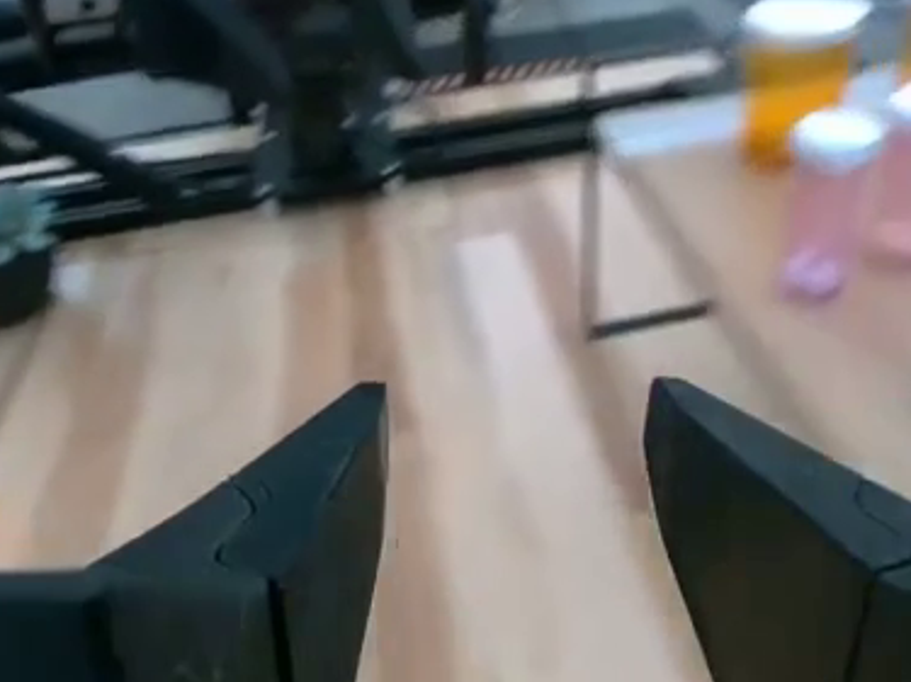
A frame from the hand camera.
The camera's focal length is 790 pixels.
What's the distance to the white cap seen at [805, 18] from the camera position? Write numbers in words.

Thirty-two centimetres

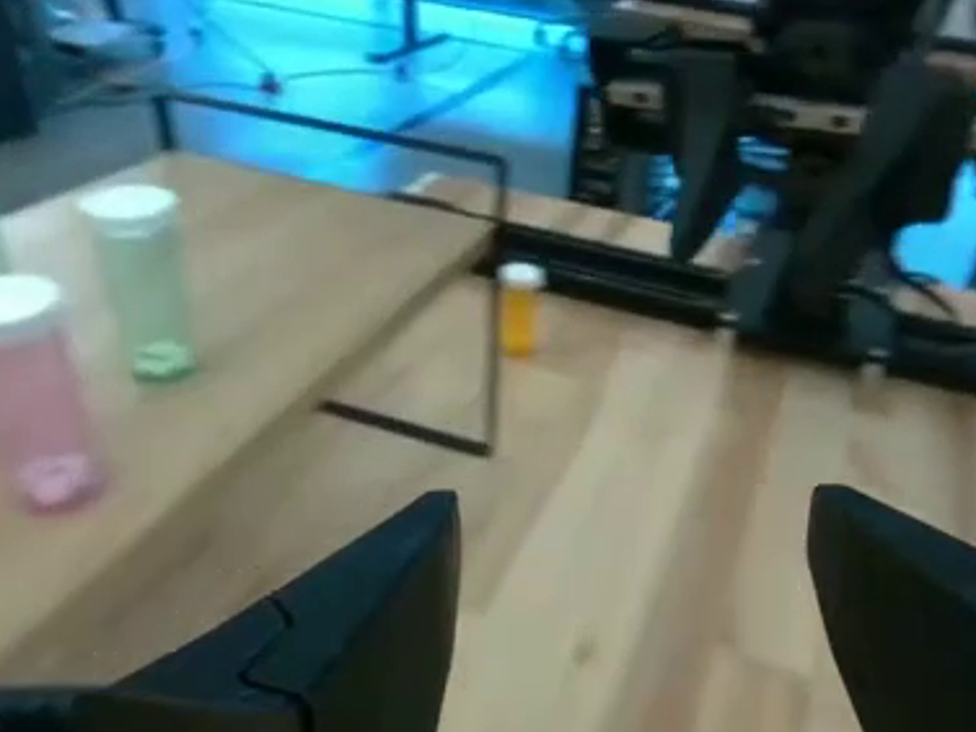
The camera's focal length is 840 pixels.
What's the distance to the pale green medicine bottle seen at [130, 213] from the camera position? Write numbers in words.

Twenty-six centimetres

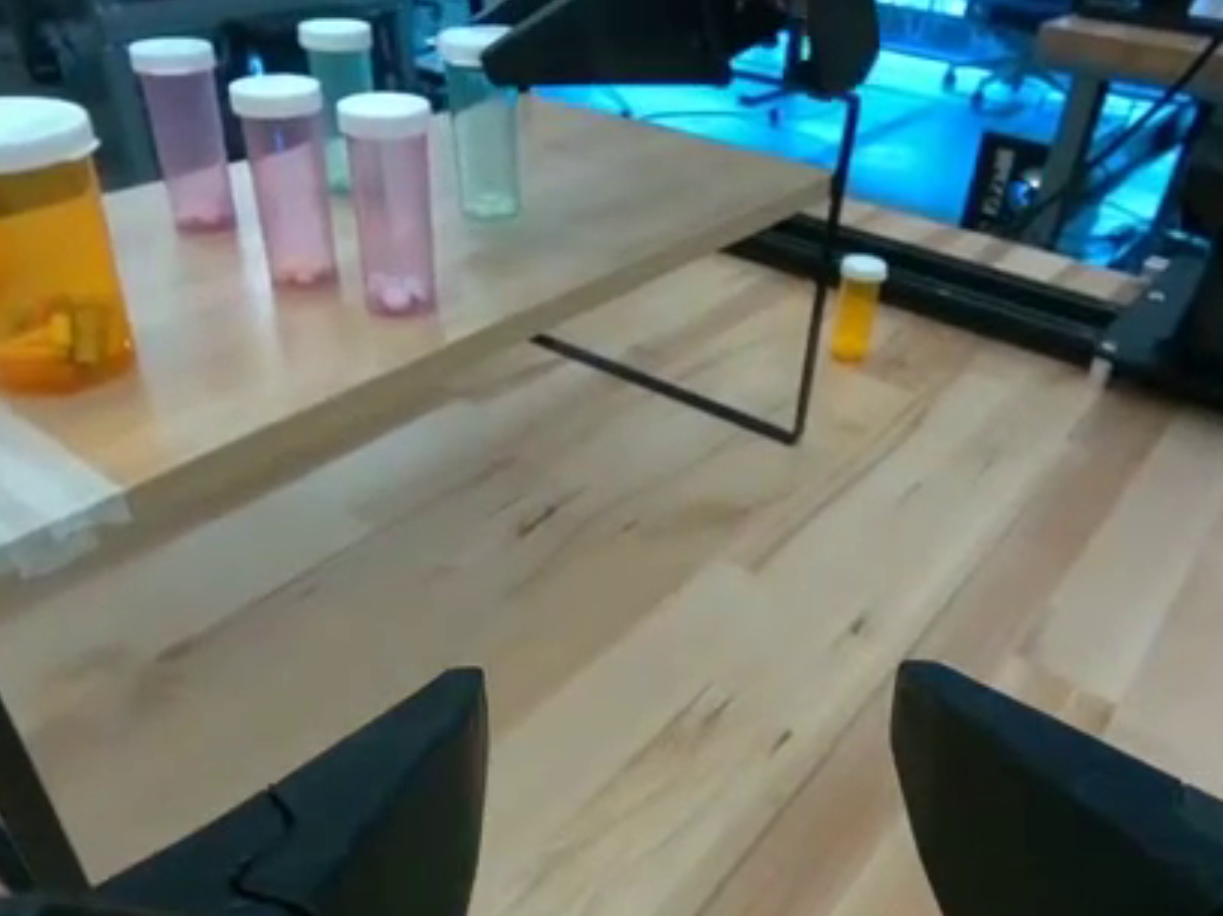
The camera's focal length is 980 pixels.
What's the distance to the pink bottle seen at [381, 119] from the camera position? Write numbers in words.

Twenty-seven centimetres

